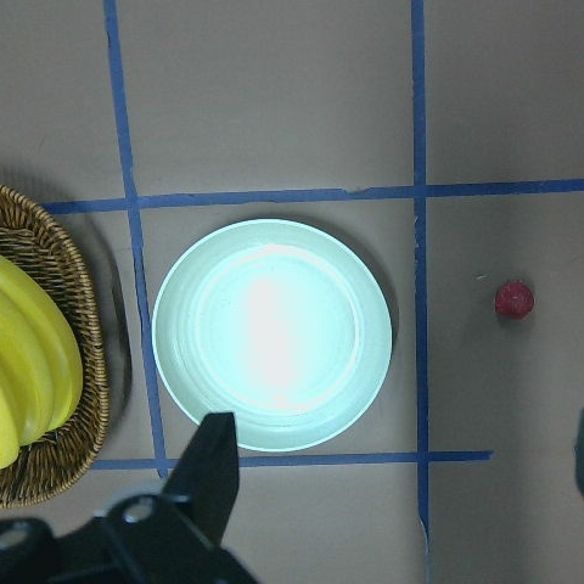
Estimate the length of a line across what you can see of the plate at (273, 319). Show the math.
Actual size ≈ 19.7 cm
Edges: (165, 278), (379, 388)
Size in pixels = √((379 - 165)² + (388 - 278)²) = 241 px
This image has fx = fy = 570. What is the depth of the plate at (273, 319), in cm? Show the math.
Distance = focal length × actual size / size in pixels = 570 × 19.7 / 241 = 46.6 cm
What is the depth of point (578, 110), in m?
0.450
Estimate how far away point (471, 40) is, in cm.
44.1
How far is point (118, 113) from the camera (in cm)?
45.5
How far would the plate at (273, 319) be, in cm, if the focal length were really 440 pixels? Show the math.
Distance = focal length × actual size / size in pixels = 440 × 19.7 / 241 = 36.0 cm
